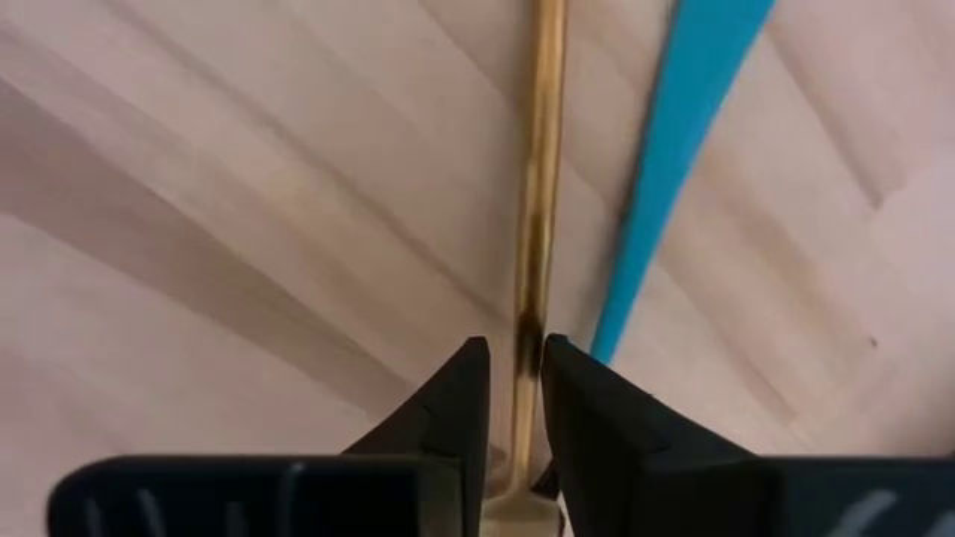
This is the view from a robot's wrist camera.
Question: Is the blue handle at x=672, y=166 left of the robot's gripper in this frame? Reply YES or NO.
Answer: NO

Question: In this image, which way should the gripper move vertically to get farther from the blue handle at x=672, y=166? Answer up or down.
Answer: down

Question: To move the gold handle at x=530, y=319 onto the spot where the blue handle at x=672, y=166 is, which way and how far in camera left/right, up/down and forward/back? Measure in cm.
Answer: right: 3.4 cm, then up: 3.7 cm, then back: 0.0 cm

